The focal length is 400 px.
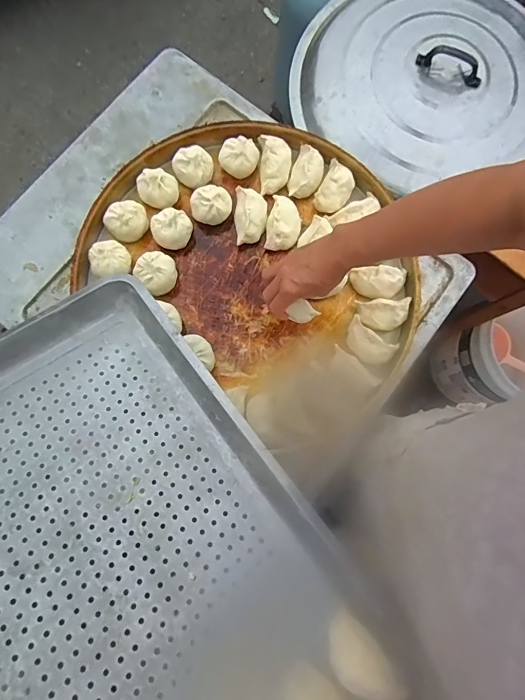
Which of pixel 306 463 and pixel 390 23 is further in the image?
pixel 390 23

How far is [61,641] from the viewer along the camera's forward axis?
1.313 ft

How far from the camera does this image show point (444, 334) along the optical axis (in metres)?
1.235

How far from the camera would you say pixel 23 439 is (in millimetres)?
486

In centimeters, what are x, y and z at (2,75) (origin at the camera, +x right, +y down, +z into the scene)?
(-101.2, -106.8, 154.4)

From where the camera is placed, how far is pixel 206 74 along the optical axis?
76.4 cm

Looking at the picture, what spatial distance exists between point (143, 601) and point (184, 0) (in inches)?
81.12

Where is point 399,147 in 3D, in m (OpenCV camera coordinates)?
(0.250, -0.368, 0.723)

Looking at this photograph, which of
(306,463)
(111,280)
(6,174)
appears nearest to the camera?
(111,280)

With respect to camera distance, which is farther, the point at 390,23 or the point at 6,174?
the point at 6,174

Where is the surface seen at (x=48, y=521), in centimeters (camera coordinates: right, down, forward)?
(-24.2, 19.4, 44.7)

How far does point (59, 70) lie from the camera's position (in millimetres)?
1571

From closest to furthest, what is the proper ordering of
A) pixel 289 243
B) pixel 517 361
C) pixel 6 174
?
pixel 289 243, pixel 517 361, pixel 6 174

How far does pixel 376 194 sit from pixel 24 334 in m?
0.584

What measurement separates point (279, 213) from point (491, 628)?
583 mm

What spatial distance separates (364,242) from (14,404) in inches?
18.73

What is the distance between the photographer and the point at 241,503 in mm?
463

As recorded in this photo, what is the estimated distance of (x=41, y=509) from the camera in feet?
1.488

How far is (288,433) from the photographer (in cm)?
62.7

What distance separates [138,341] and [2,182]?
1311mm

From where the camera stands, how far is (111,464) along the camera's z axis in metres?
0.478

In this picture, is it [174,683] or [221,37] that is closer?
[174,683]

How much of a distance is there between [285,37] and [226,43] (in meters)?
0.252
